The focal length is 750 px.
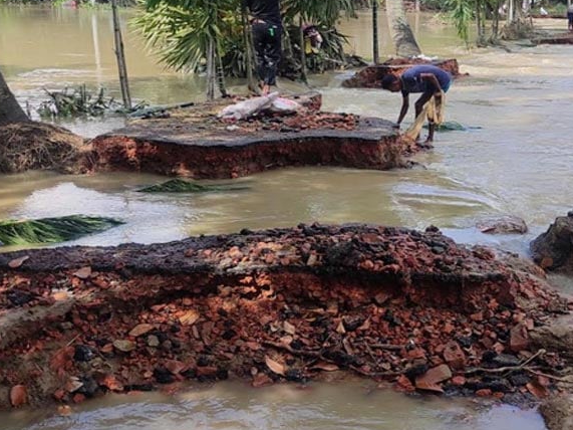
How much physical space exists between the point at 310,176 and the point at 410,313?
3.97 meters

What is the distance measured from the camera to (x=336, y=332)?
3.91m

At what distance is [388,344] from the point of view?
12.5ft

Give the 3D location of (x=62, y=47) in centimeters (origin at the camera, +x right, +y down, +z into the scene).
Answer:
(-682, -510, 2315)

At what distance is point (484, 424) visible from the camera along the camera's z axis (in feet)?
10.8

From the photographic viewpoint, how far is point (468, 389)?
3.53m

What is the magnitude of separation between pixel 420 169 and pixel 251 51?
5515 mm

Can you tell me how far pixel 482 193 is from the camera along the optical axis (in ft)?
24.1

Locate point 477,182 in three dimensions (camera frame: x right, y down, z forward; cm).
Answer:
(203, -35, 786)

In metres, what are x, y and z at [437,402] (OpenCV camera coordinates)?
(0.70, 0.87, 3.46)

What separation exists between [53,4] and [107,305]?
187 feet

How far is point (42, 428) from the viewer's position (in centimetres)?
331

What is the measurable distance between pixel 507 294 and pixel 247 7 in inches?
312

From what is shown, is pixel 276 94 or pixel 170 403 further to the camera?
pixel 276 94

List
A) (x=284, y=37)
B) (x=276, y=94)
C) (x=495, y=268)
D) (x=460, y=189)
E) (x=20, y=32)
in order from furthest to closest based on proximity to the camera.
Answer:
(x=20, y=32) → (x=284, y=37) → (x=276, y=94) → (x=460, y=189) → (x=495, y=268)

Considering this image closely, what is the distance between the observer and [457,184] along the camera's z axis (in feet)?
25.3

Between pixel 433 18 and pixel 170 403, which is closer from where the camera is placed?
pixel 170 403

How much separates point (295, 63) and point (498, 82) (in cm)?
473

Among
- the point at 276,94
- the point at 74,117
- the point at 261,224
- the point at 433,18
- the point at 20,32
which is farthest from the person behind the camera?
the point at 433,18

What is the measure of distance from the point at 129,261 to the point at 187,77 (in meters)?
12.4

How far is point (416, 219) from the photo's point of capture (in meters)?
6.32

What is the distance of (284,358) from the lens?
377 cm

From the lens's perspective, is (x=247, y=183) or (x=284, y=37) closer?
(x=247, y=183)
